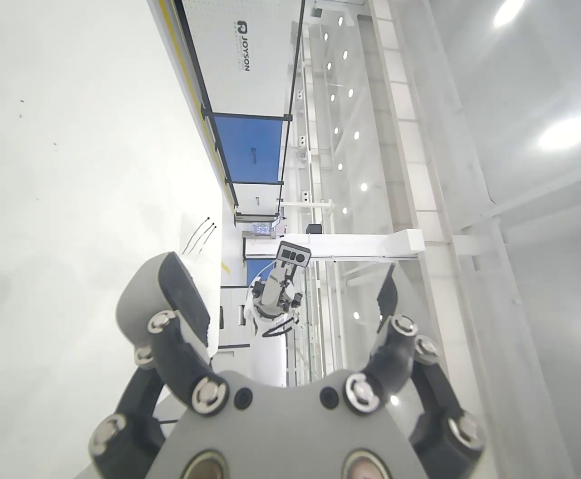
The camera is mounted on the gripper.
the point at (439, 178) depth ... 310 cm
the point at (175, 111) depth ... 39 cm
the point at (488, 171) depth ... 243 cm
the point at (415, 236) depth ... 314 cm
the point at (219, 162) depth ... 289 cm
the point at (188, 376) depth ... 7 cm
